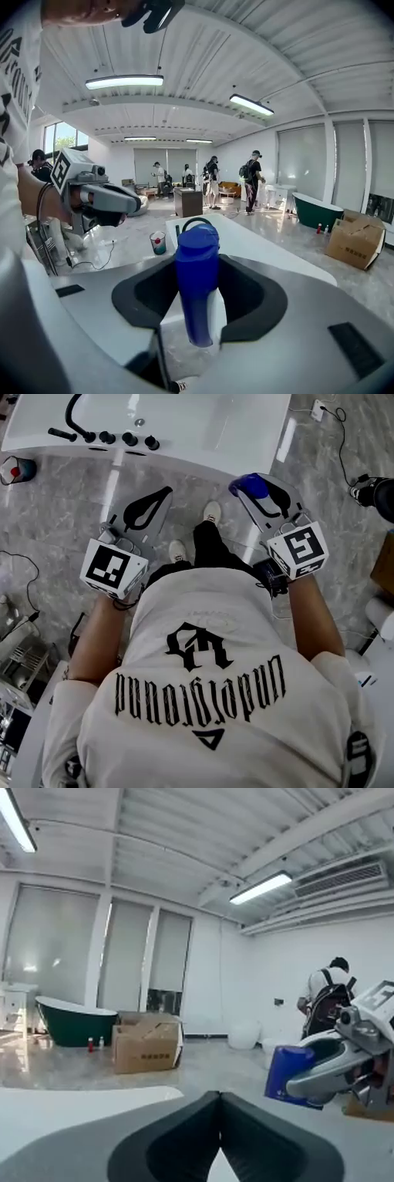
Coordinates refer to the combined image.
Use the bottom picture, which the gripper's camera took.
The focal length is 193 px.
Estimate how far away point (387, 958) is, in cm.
221.1
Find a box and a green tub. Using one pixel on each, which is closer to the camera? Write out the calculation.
Box: pixel (144, 1045), depth: about 218.2 cm
Green tub: pixel (76, 1019), depth: about 245.4 cm
Compare the depths: 218.2 < 245.4
Closer to the camera: box
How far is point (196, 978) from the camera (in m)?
4.19
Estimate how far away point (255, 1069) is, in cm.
288.3
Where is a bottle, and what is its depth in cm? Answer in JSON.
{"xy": [288, 1071], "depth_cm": 21.0}
